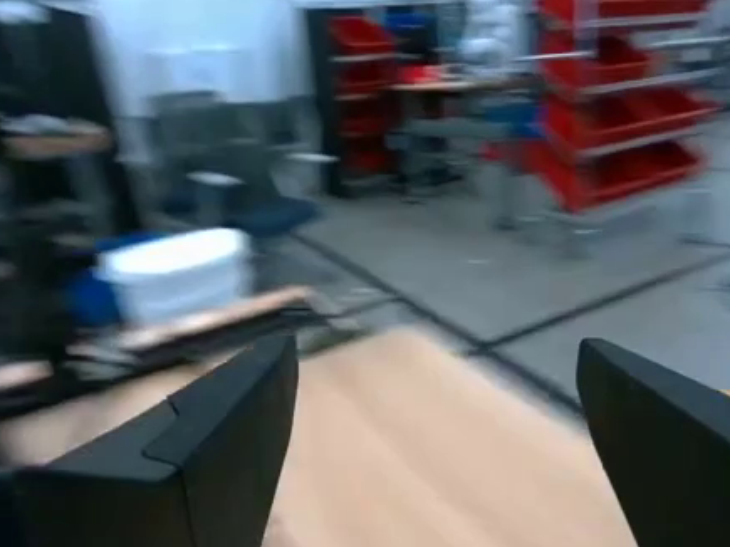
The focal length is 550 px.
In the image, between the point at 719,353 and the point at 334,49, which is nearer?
the point at 719,353

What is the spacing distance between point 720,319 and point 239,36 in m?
4.12

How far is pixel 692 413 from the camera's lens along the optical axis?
7.1 cm

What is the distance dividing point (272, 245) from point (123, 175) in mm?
1189

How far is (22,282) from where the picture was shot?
1.212 feet

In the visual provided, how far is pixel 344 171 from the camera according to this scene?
4899 millimetres

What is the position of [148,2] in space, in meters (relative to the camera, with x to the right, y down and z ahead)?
(-1.671, -2.098, 4.229)

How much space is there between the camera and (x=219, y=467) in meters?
0.07

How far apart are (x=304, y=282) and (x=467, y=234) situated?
1.22 meters

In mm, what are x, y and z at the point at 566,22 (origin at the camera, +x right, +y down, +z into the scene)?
(1071, -1333, 2807)

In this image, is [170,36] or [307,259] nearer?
[307,259]

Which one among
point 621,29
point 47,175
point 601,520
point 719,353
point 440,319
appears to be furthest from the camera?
point 47,175

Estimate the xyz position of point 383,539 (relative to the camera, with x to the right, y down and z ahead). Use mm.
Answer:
(10, 142, 292)

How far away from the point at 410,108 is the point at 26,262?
426.3 centimetres

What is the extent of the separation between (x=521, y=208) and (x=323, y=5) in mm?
2638

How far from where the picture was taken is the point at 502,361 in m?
2.15

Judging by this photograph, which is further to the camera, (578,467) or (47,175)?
(47,175)

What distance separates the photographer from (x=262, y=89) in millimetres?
4785

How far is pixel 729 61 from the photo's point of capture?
4.37m

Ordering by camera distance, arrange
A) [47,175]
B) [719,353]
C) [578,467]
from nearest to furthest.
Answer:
[578,467] → [719,353] → [47,175]

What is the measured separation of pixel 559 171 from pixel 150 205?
2.46 m

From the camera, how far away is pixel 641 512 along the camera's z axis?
83 mm

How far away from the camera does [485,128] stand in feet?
12.08
